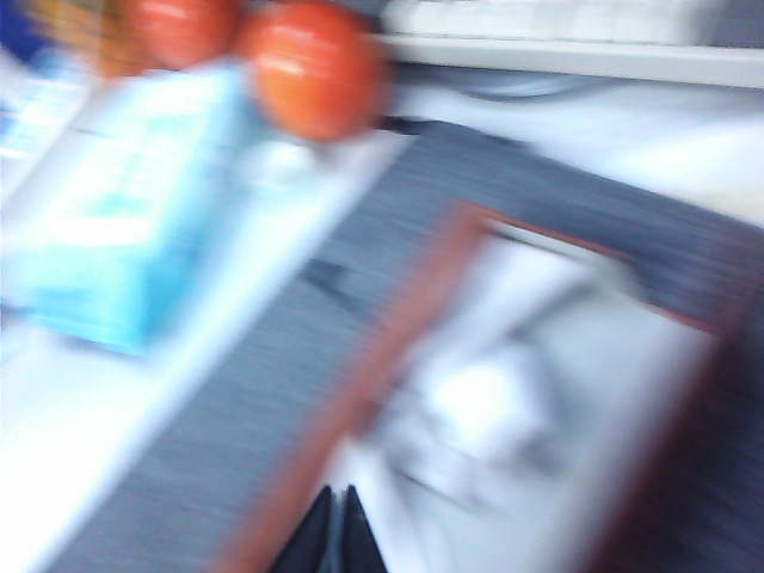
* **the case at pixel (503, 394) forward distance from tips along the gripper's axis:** 0.060 m
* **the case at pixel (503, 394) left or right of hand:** Right
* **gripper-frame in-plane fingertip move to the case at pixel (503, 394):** Right by 0.042 m, down by 0.031 m
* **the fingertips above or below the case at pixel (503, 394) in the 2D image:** Below
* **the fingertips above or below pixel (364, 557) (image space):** Above
